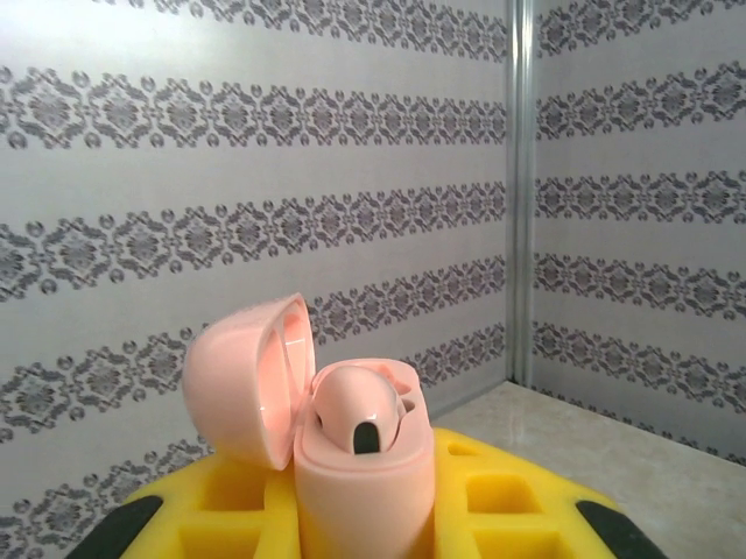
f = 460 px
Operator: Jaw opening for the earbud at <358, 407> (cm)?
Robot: 1.4 centimeters wide.
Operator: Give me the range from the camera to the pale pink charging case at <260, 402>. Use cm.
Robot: Depth: 6.1 centimeters.
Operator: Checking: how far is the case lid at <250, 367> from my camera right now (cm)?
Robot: Roughly 6.1 centimeters.
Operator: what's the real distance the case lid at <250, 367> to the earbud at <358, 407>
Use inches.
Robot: Close to 0.6 inches.
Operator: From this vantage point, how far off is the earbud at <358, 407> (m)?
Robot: It's roughly 0.063 meters from the lens.
